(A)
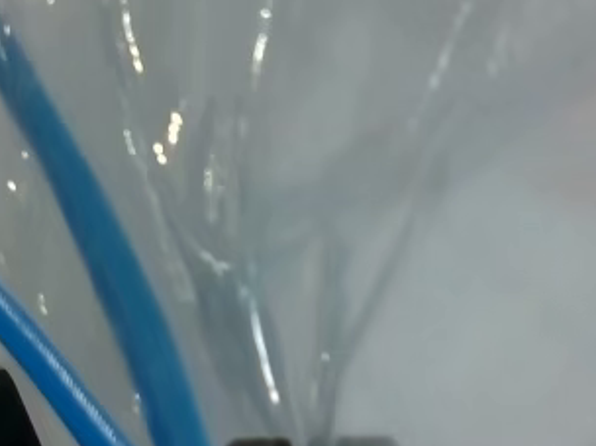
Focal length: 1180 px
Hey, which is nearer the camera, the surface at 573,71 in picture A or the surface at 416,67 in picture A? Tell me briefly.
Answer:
Looks like the surface at 573,71 in picture A.
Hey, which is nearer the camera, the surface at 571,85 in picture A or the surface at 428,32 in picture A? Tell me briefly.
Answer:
the surface at 571,85 in picture A
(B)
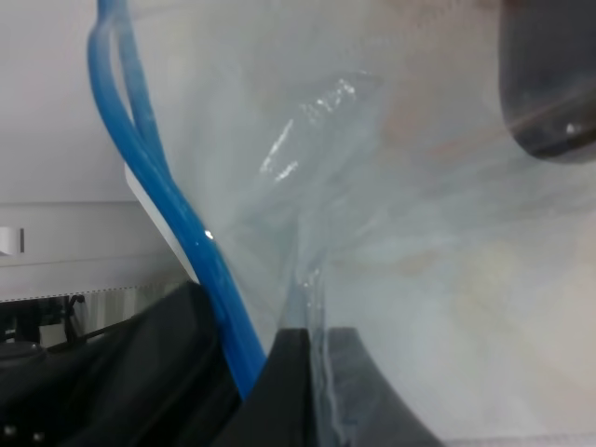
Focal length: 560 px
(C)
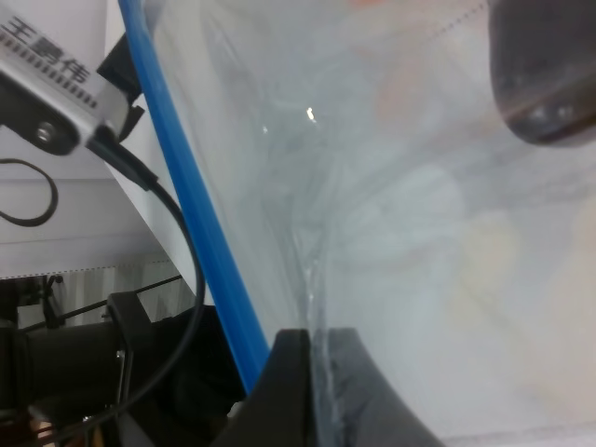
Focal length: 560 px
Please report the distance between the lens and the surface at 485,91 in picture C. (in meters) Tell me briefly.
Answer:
0.294 metres or so.
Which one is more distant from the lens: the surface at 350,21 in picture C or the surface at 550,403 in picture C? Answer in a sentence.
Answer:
I think the surface at 350,21 in picture C.
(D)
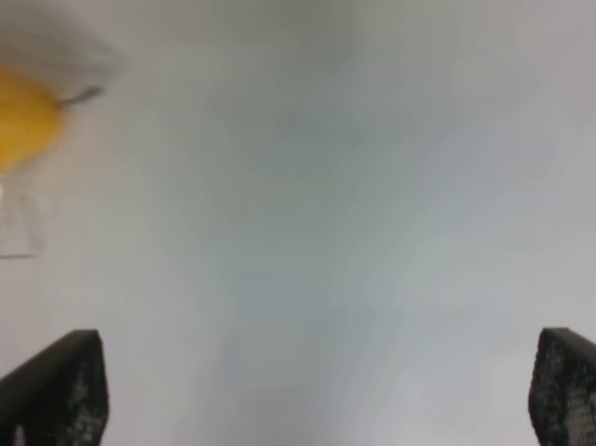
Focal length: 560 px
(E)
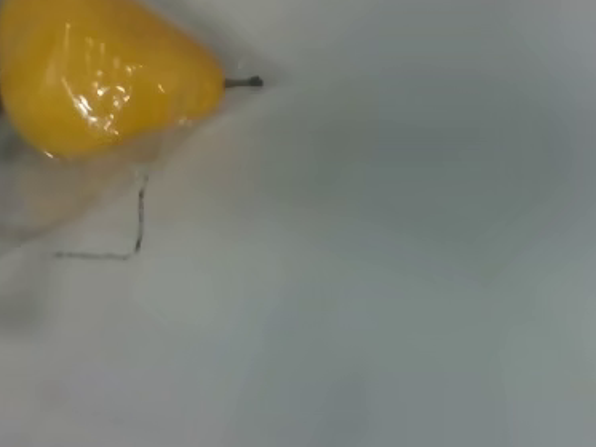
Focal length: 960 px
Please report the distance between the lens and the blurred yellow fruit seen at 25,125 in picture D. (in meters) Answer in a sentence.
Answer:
Its depth is about 0.270 metres.
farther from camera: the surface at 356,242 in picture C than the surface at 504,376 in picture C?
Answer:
yes
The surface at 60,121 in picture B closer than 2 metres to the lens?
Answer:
yes
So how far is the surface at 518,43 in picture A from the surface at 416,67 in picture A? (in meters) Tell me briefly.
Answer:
Close to 0.029 metres.
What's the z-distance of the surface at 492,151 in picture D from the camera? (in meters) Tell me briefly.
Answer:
Approximately 0.265 metres.
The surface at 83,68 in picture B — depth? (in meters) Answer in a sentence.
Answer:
The camera is 0.864 metres from the surface at 83,68 in picture B.
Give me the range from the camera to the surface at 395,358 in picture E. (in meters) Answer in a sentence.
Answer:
It's roughly 0.384 metres from the lens.
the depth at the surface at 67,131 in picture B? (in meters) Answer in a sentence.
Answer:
It's about 0.996 metres away.
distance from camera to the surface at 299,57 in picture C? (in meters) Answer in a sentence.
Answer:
The surface at 299,57 in picture C sits about 0.385 metres away.
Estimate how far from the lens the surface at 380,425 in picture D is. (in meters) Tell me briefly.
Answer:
Roughly 0.297 metres from the viewpoint.
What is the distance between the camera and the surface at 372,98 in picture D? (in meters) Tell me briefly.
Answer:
About 0.269 metres from the camera.
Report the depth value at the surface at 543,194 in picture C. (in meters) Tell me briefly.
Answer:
Maybe 0.266 metres.
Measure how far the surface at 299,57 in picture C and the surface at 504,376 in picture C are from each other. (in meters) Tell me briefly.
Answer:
About 0.240 metres apart.
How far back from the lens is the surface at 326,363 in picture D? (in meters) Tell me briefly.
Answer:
Close to 0.296 metres.
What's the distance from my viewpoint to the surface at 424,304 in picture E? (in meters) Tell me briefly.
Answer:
About 0.393 metres.
